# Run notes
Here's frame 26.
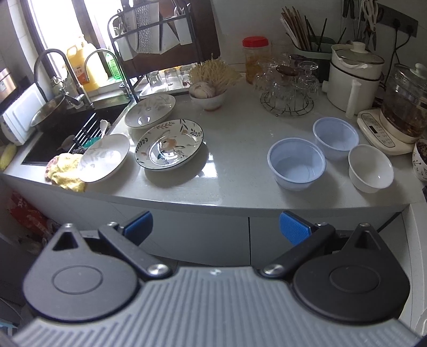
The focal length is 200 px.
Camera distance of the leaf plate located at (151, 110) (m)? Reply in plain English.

The scene depth at the leaf plate located at (151, 110) is 0.657 m.

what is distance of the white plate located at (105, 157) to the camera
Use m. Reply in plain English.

In camera coordinates, the white plate located at (105, 157) has a depth of 0.528 m.

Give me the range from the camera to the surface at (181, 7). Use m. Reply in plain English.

The distance from the camera to the surface at (181, 7) is 0.474 m.

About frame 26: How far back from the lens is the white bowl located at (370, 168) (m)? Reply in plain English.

Seen from the camera, the white bowl located at (370, 168) lies at a depth of 0.342 m.

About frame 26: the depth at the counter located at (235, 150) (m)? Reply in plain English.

From where the picture was taken, the counter located at (235, 150) is about 0.463 m away.

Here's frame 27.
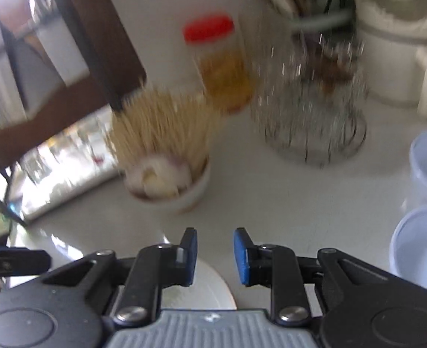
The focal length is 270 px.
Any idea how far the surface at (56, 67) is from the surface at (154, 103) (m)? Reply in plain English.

Straight-line distance, the surface at (56, 67) to the surface at (154, 103): 0.150 m.

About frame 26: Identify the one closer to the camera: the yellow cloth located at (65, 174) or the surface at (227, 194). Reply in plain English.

Measured from the camera, the closer of the yellow cloth located at (65, 174) and the surface at (227, 194) is the surface at (227, 194).

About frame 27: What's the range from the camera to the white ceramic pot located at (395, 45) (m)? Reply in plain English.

The estimated depth of the white ceramic pot located at (395, 45) from the camera is 0.326 m.

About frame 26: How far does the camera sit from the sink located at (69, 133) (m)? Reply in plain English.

The depth of the sink located at (69, 133) is 0.998 m.

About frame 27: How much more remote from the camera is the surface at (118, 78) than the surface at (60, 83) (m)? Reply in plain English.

The distance from the camera to the surface at (118, 78) exceeds that to the surface at (60, 83) by 0.075 m.

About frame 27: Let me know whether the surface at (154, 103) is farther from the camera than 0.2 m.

Yep

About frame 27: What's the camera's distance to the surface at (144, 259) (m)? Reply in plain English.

The range from the camera to the surface at (144, 259) is 0.085 m.

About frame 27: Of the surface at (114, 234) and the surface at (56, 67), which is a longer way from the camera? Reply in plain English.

For the surface at (114, 234) versus the surface at (56, 67), the deeper object is the surface at (114, 234).

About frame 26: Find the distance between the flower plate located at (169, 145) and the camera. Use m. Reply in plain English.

The z-distance from the camera to the flower plate located at (169, 145) is 0.503 m.

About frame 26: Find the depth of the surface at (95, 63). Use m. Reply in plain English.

The picture puts the surface at (95, 63) at a depth of 0.819 m.

